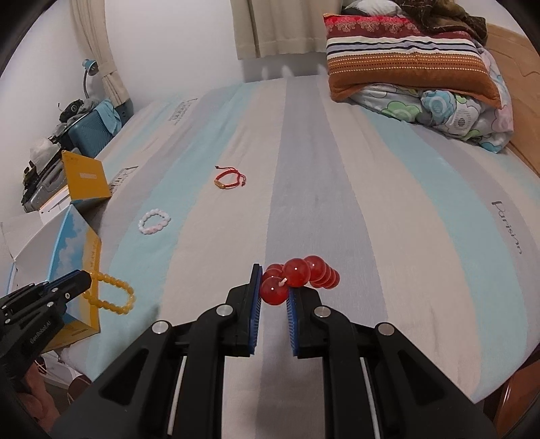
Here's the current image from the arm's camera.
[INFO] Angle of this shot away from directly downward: 43 degrees
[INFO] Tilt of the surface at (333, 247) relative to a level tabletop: 0 degrees
